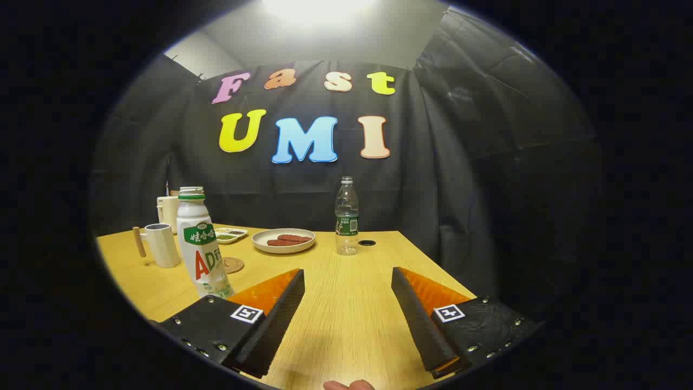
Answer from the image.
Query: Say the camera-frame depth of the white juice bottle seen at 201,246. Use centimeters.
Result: 16cm or so.
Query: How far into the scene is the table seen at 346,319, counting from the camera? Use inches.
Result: About 7in from the camera.
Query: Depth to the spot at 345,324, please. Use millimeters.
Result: It's roughly 174mm from the lens.
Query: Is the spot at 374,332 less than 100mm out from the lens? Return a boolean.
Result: false
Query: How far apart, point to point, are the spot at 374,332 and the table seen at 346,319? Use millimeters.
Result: Around 47mm, point to point.
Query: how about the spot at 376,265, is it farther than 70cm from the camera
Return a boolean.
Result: false
